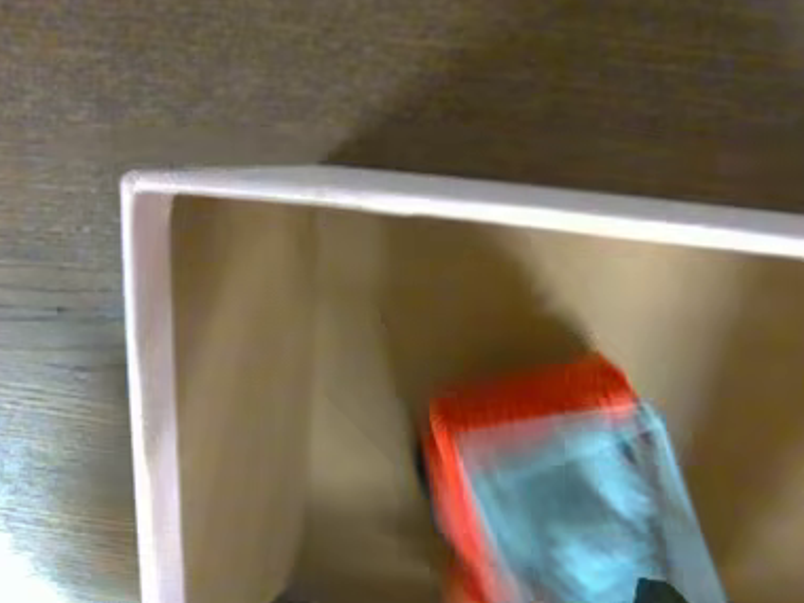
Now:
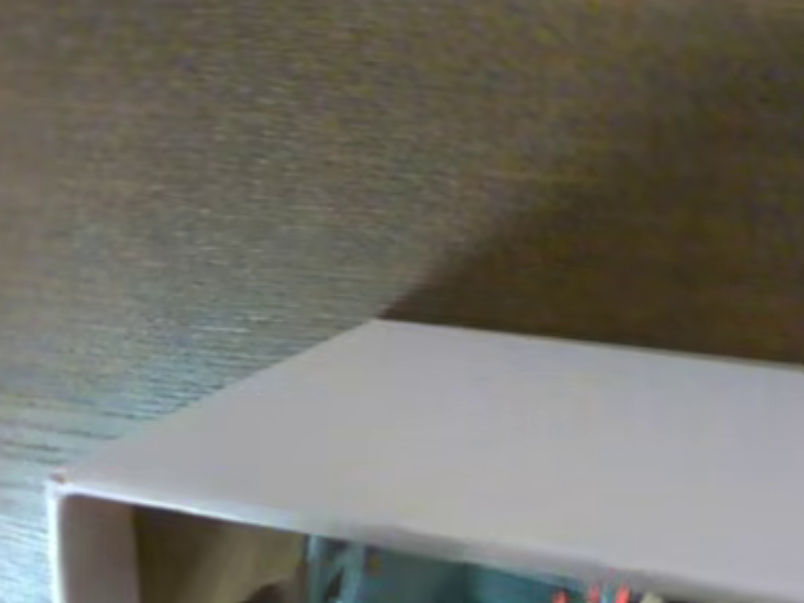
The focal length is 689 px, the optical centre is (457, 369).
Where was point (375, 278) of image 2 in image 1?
[302, 133]
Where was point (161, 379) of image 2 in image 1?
[111, 233]
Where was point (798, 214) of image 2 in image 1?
[638, 73]
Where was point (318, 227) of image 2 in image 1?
[251, 89]
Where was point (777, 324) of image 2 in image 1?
[625, 163]
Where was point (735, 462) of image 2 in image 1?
[577, 208]
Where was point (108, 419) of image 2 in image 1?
[61, 274]
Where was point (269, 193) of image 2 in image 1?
[206, 59]
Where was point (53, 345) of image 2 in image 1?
[4, 207]
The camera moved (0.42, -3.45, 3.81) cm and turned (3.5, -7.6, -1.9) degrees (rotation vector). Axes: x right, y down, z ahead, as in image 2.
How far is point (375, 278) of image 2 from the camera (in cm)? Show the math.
Same point in image 1: (302, 133)
Lens distortion: small
Without the rotation = (302, 133) rotated by (-3.5, 7.6, 1.9) degrees = (405, 180)
Shift in y = 180 - 278 = -98 px
Pixels from centre = 180 - 369 = -189 px
Depth = (focal length × move down - pixels from centre × move ahead) / shift = (689 × (-3.45) - (-189) × 3.81) / (-98) = (-2377.05 - (-720.09)) / (-98) = -1656.96 / (-98) = 16.9 cm
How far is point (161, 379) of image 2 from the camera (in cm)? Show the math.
Same point in image 1: (111, 233)
Lens distortion: small
Without the rotation = (111, 233) rotated by (-3.5, 7.6, 1.9) degrees = (225, 273)
Shift in y = 273 - 379 = -106 px
Pixels from centre = 273 - 369 = -96 px
Depth = (focal length × move down - pixels from centre × move ahead) / shift = (689 × (-3.45) - (-96) × 3.81) / (-106) = (-2377.05 - (-365.76)) / (-106) = -2011.29 / (-106) = 19.0 cm
